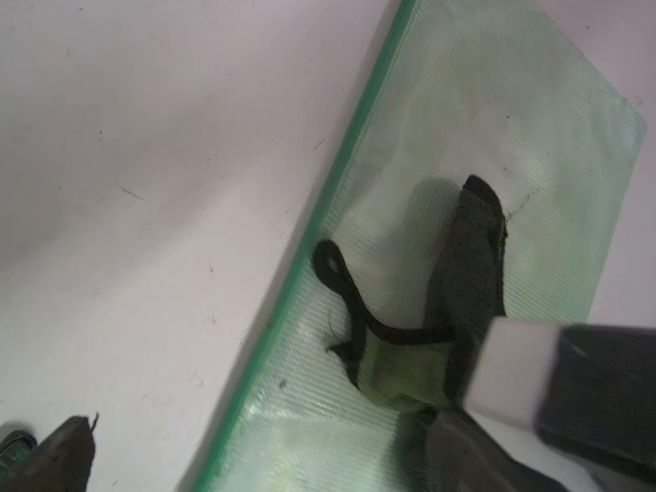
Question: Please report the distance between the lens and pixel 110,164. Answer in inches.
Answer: Roughly 5.9 inches.

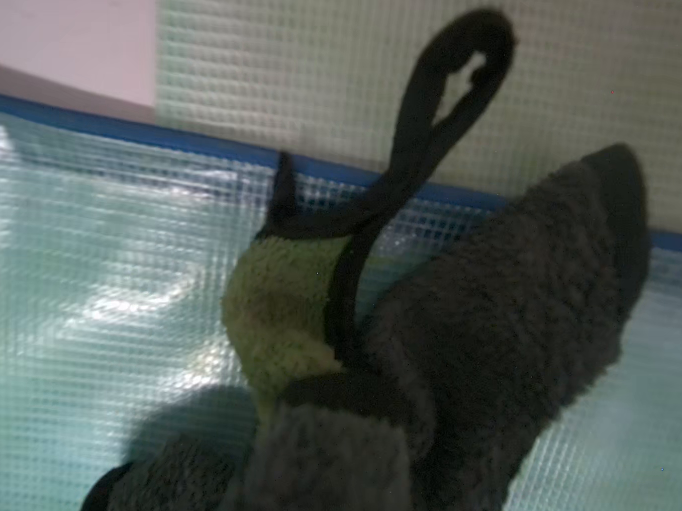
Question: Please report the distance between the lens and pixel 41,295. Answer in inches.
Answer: Roughly 3.6 inches.

